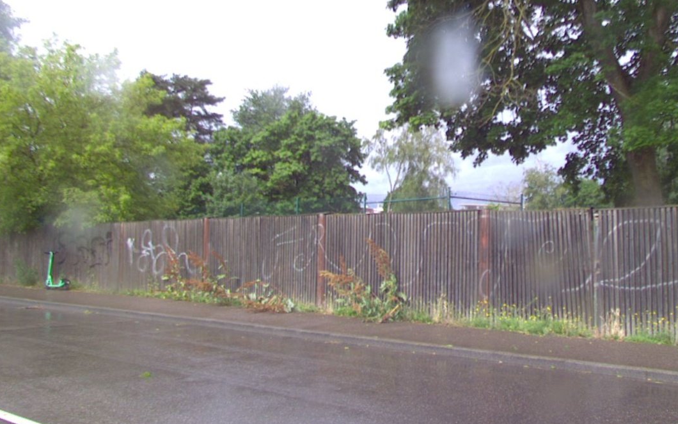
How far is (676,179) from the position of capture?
21096 millimetres

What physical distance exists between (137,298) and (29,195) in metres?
5.78

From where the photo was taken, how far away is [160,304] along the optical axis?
53.3ft

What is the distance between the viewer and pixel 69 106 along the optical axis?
2084 cm

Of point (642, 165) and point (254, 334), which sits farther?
point (642, 165)

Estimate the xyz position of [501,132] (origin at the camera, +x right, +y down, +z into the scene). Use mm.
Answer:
(4814, -2252, 18533)

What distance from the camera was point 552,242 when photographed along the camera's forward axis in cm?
1034

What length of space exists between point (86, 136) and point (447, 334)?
52.3ft

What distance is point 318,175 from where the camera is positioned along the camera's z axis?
7121 cm

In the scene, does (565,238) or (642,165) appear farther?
(642,165)

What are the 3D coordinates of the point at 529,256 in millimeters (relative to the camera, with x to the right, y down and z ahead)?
(3276, 743, 10672)

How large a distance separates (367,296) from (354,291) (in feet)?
3.32

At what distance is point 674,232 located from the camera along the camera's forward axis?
9246 millimetres

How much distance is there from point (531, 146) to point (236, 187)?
143ft

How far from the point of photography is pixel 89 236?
20.5 meters

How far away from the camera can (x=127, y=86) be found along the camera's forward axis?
23.2 metres

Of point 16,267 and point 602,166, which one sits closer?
point 602,166

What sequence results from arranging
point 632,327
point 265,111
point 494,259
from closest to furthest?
1. point 632,327
2. point 494,259
3. point 265,111

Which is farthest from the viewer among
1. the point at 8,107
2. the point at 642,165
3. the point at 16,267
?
the point at 16,267

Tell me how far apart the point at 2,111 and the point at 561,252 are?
1730cm

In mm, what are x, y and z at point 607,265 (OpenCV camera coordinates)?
(4281, 827, 9827)

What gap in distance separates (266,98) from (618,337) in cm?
7153

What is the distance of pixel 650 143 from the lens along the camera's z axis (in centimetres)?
1463
